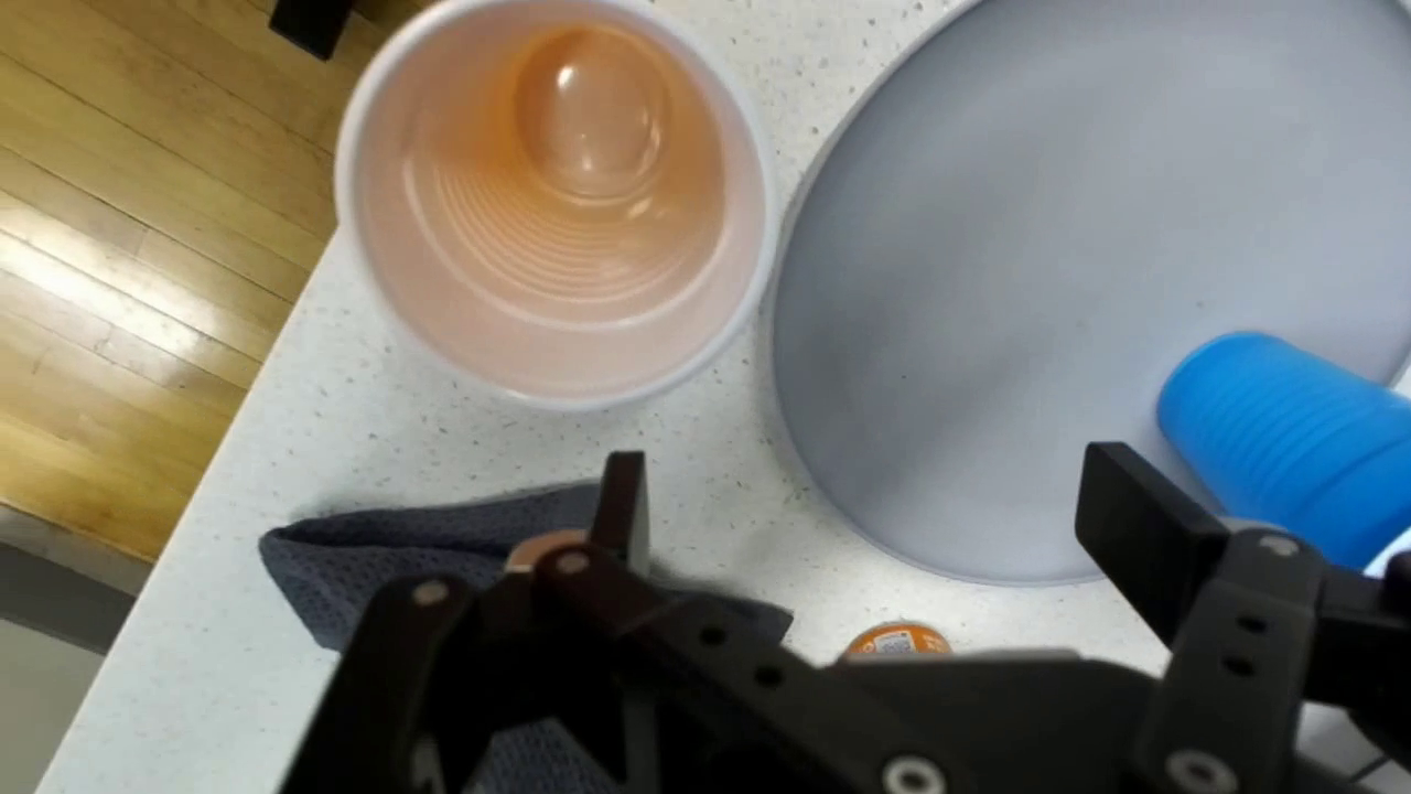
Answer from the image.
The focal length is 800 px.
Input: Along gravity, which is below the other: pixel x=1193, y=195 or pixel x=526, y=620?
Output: pixel x=1193, y=195
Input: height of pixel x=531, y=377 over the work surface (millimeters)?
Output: 112 mm
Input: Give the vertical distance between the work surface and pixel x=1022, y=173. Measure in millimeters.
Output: 0 mm
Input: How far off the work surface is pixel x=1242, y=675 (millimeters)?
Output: 235 mm
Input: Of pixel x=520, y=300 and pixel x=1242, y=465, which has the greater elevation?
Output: pixel x=520, y=300
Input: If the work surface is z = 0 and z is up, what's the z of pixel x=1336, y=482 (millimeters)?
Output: 94 mm
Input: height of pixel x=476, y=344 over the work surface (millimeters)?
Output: 107 mm
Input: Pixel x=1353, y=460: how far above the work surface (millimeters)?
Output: 91 mm
